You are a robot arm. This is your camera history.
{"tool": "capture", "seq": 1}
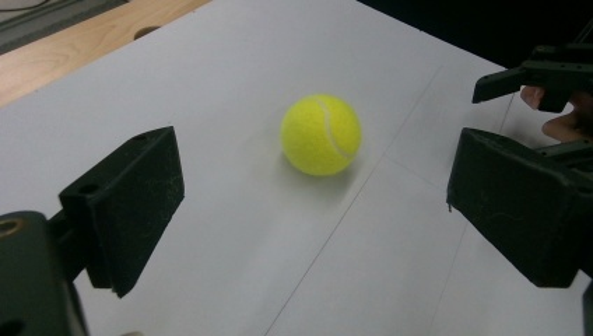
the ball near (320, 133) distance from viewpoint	22.4 centimeters
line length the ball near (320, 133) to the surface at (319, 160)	2.1 centimeters
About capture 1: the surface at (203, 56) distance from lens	34.1 centimeters
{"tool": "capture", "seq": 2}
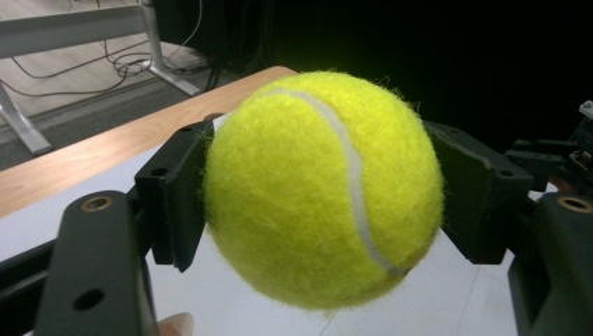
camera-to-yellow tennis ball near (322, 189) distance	7.1 centimeters
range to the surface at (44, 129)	141.5 centimeters
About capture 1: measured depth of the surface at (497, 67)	41.2 centimeters
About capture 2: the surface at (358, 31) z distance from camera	122.7 centimeters
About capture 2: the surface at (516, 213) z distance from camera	7.8 centimeters
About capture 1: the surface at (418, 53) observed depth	40.9 centimeters
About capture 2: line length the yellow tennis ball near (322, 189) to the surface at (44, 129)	180.6 centimeters
